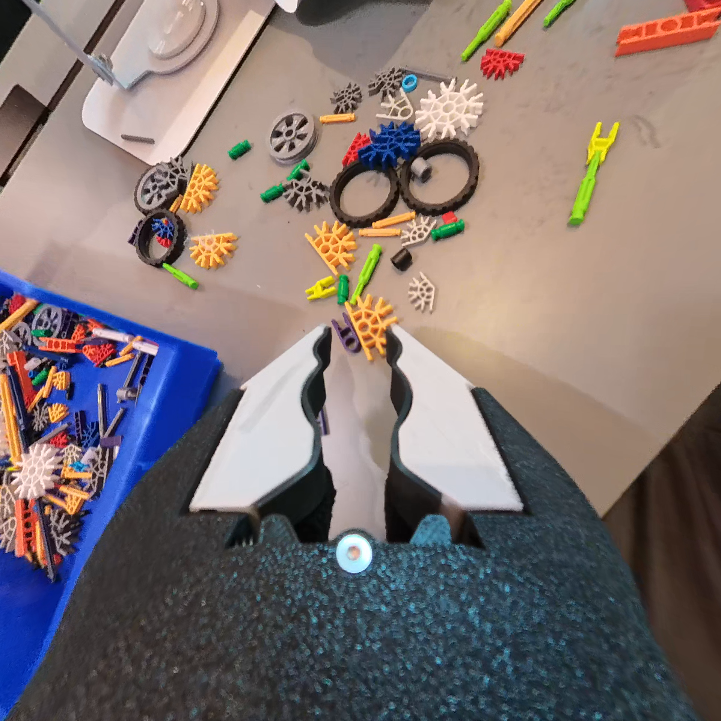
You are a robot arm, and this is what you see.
Prompt: Give the depth of the spot at pixel 85,180 relative to the camera. Round it.
Response: about 29 centimeters

Prompt: What's the distance to the grey table at 527,331 from the camera position? Round it.
Response: about 15 centimeters

Prompt: Where along the depth axis is the white snowflake connector at 448,109, counting from the camera? Round it.
Response: about 18 centimeters

Prompt: Checking: how far is the small purple connector at 345,335 from my camera right now? Round it.
Response: about 18 centimeters

Prompt: How far into the scene is the orange fan-shaped connector at 368,325, counting from the camera? Round it.
Response: about 17 centimeters

Prompt: Estimate depth: the blue bin at 183,390. Round it.
Response: about 16 centimeters

Prompt: Would you say the spot at pixel 252,522 or the spot at pixel 71,489 is farther from the camera?
Response: the spot at pixel 71,489

